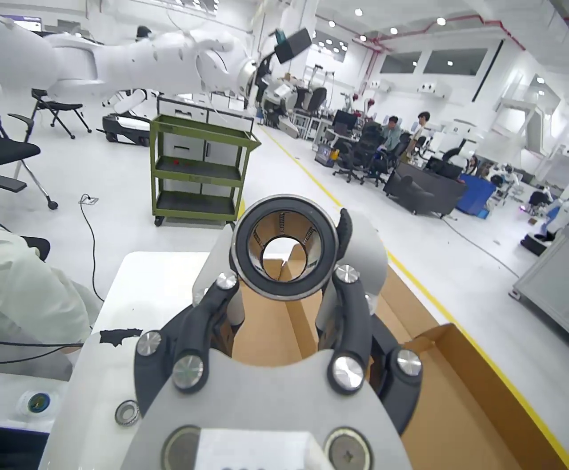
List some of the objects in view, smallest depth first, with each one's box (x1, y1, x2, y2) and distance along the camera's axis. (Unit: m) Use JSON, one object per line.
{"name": "metal bearing ring", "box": [231, 194, 339, 301], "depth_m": 0.106}
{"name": "brown cardboard box", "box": [233, 249, 567, 470], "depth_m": 0.260}
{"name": "metal bearing ring", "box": [115, 400, 140, 426], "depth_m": 0.318}
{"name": "green utility cart", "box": [150, 114, 260, 227], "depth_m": 1.789}
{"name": "black computer monitor", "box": [425, 157, 464, 180], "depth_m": 2.732}
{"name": "black office chair", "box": [333, 142, 365, 183], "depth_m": 3.539}
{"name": "black computer monitor", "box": [332, 110, 357, 132], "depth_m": 3.850}

